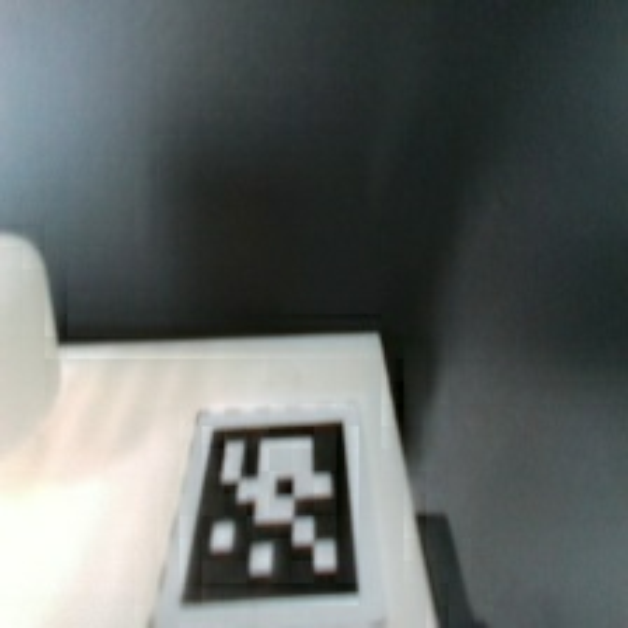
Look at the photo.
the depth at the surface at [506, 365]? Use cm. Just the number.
8.5
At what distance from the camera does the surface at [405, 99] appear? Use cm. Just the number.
7.5
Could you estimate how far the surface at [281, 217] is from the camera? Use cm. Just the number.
8.1
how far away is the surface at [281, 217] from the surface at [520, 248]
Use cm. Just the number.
4.3
